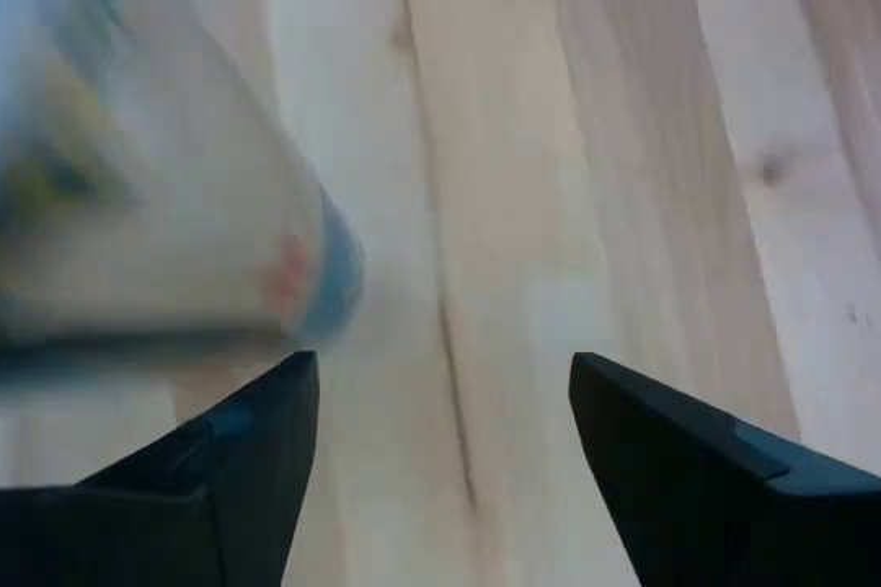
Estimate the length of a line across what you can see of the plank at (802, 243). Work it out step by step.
Actual span: about 3.2 cm
Opposite edges: (760, 254), (868, 228)
Span in the image = sqrt((868 - 760)^2 + (254 - 228)^2) = 111 px
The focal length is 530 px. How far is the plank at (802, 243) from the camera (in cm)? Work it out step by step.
Depth = focal length * actual span / span in the image = 530 * 3.2 / 111 = 15.3 cm
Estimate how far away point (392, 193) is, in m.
0.17
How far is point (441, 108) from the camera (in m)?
0.17
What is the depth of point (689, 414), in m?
0.08
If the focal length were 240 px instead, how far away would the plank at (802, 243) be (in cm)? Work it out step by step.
Depth = focal length * actual span / span in the image = 240 * 3.2 / 111 = 6.9 cm
